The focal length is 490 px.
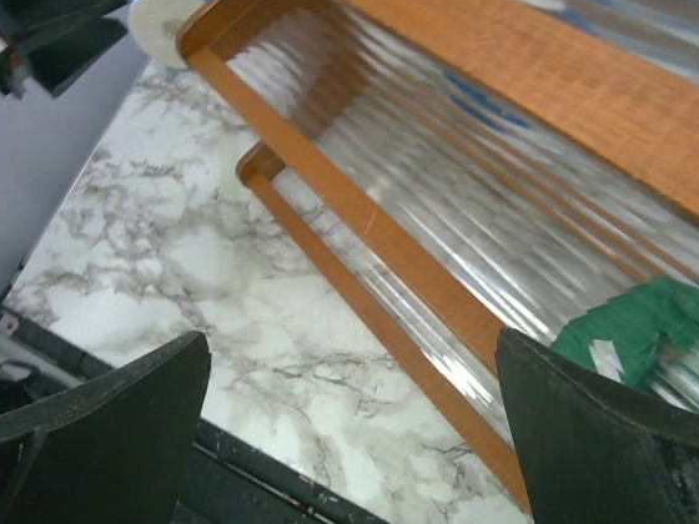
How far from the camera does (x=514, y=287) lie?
0.384 metres

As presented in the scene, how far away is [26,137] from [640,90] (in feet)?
2.503

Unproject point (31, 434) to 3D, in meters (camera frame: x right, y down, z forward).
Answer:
(-0.049, 0.027, 0.077)

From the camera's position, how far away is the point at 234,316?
19.01 inches

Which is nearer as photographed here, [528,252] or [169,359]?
[169,359]

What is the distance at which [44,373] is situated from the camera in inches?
21.77

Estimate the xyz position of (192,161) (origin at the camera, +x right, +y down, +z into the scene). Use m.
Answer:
(-0.187, -0.120, 0.598)

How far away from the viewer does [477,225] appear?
1.372 feet

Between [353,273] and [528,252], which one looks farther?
[353,273]

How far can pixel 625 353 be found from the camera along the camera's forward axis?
8.60 inches

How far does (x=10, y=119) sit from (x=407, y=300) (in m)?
0.579

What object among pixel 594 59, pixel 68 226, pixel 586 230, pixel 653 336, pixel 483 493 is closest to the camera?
pixel 594 59

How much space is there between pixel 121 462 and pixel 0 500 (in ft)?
0.103

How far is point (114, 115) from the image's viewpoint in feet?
2.407

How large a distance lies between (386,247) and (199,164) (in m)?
0.402

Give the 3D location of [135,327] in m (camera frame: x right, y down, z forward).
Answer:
(-0.229, 0.070, 0.529)

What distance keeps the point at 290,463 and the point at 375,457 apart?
75 mm

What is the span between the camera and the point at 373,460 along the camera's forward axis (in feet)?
1.230

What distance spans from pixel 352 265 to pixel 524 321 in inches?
6.33

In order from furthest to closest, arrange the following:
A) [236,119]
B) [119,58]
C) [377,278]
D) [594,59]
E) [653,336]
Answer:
[119,58] → [236,119] → [377,278] → [653,336] → [594,59]

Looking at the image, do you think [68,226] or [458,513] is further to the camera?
[68,226]

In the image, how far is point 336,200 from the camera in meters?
0.285

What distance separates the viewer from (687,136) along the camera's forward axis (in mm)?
87
